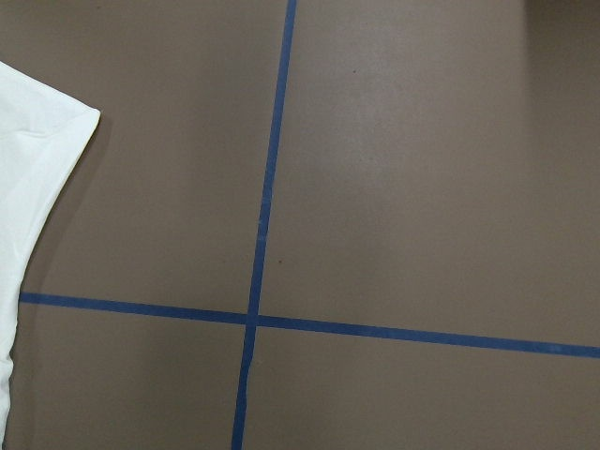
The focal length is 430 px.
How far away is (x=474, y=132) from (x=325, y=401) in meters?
0.300

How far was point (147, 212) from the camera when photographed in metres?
0.431

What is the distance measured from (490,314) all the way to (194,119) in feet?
1.146

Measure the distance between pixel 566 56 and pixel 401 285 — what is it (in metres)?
0.302

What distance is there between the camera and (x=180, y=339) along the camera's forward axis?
40.5cm

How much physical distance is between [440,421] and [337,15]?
42.0cm

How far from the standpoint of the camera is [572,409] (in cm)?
38.5

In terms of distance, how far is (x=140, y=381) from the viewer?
0.398 m

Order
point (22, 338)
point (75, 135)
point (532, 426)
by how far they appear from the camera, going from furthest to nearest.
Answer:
1. point (75, 135)
2. point (22, 338)
3. point (532, 426)

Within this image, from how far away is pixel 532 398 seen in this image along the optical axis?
387mm

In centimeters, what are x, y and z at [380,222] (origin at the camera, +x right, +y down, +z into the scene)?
(7.7, -0.1, 42.4)

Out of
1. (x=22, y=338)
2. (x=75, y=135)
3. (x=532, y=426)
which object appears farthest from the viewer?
(x=75, y=135)

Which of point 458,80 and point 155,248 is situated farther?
point 458,80

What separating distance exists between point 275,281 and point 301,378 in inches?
3.59

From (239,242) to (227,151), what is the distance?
0.095 metres

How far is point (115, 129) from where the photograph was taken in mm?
451

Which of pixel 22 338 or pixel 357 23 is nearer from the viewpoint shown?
pixel 22 338

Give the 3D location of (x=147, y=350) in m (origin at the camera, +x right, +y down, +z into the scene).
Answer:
(-0.143, 0.118, 0.404)

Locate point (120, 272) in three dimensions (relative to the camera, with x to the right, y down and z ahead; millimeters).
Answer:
(-175, 47, 420)

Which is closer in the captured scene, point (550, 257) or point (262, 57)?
point (550, 257)

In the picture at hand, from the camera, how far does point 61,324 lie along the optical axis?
41.0 centimetres

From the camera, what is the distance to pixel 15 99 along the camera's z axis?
46.0 centimetres

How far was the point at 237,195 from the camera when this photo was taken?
1.420 feet
